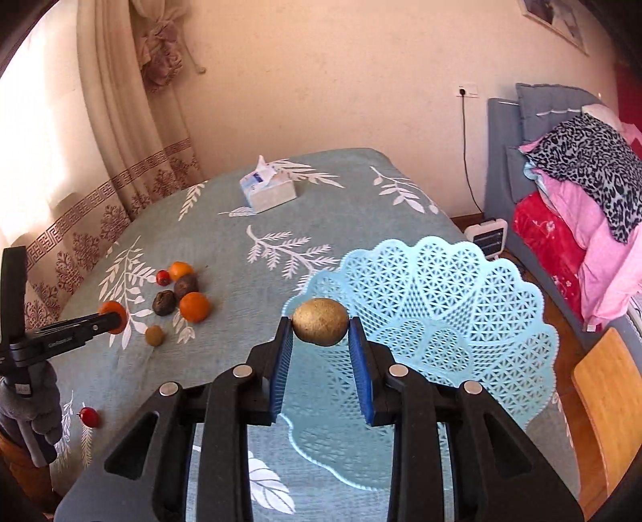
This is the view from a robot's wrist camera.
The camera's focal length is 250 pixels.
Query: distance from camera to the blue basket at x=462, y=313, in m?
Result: 0.202
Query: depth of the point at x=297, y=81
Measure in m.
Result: 0.985
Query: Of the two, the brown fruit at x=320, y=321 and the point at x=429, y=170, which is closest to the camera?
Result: brown fruit at x=320, y=321
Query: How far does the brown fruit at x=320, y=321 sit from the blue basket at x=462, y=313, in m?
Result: 0.161
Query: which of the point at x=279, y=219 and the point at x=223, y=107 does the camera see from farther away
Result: point at x=223, y=107
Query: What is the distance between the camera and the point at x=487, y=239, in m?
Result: 1.139
